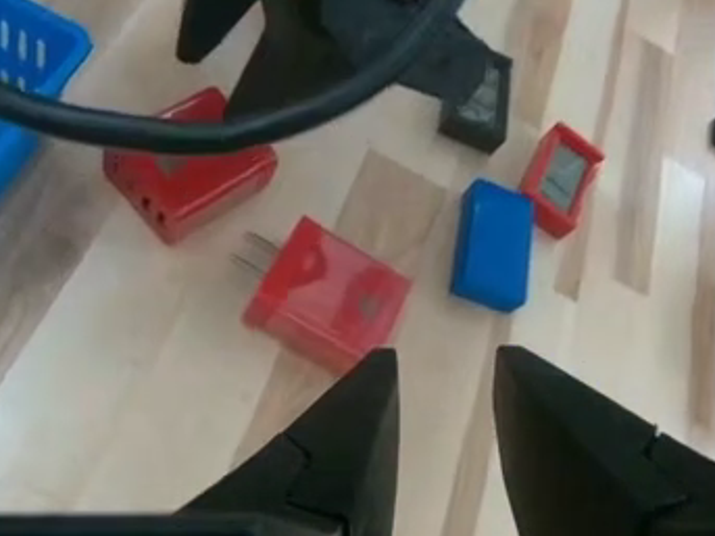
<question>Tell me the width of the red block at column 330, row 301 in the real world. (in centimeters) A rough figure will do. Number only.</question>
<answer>6</answer>
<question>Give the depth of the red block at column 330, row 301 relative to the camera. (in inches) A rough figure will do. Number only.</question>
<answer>11</answer>
